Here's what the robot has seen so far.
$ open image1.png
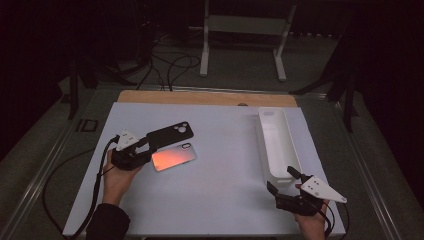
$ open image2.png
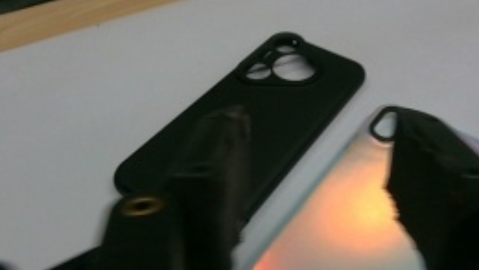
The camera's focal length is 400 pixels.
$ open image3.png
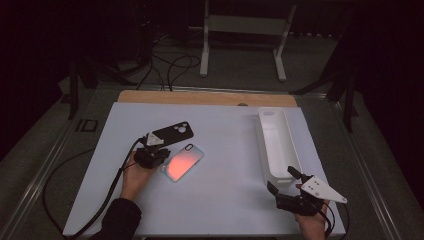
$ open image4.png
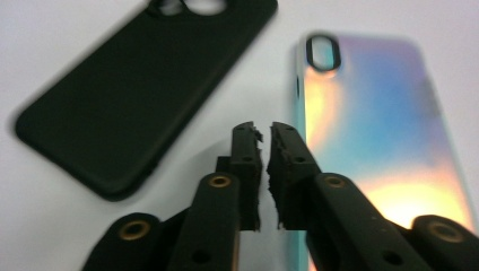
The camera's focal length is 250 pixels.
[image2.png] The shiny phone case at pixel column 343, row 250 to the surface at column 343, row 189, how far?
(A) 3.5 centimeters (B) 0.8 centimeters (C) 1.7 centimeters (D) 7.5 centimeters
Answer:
A
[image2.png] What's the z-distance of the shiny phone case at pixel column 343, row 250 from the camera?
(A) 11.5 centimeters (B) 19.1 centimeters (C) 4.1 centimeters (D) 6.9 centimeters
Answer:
B
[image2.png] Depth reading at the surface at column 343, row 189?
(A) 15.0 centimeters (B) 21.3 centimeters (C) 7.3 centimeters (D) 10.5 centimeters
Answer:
B
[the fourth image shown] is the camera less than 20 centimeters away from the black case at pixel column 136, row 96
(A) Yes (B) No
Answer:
A
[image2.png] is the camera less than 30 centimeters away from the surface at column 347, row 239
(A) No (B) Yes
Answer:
B
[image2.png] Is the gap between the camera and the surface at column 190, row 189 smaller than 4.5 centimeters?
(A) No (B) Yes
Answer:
A
